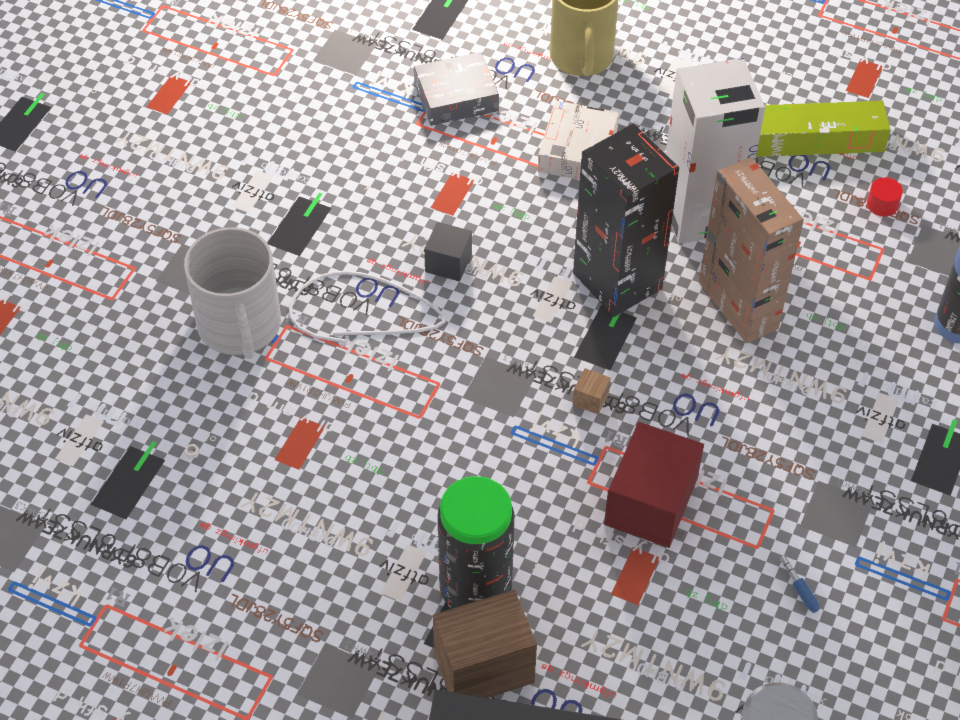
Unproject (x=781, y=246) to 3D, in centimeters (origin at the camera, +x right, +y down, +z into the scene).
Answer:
(29.7, -11.2, 178.5)

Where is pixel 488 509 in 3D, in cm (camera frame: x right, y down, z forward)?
(0.8, 13.3, 160.9)

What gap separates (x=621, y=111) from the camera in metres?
2.096

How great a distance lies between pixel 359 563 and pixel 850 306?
0.600m

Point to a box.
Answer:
[624,218]

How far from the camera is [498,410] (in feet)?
6.078

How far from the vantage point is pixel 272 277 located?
72.59 inches

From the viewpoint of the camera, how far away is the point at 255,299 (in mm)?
1831

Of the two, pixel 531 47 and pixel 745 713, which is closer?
pixel 745 713

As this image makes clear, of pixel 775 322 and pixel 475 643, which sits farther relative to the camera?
pixel 775 322

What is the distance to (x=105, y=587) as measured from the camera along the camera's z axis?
68.20 inches

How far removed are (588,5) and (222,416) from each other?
679mm

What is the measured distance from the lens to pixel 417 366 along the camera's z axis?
6.182ft

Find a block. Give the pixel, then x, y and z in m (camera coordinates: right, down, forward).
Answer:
(485,646), at (0.005, 0.255, 1.610)

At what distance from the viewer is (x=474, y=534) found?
5.231ft

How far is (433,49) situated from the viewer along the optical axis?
7.063 ft

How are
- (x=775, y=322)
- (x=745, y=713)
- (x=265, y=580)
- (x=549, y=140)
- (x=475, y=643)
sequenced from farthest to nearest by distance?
(x=549, y=140) → (x=775, y=322) → (x=265, y=580) → (x=475, y=643) → (x=745, y=713)

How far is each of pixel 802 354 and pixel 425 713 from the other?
0.561 metres

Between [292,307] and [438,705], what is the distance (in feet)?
1.759
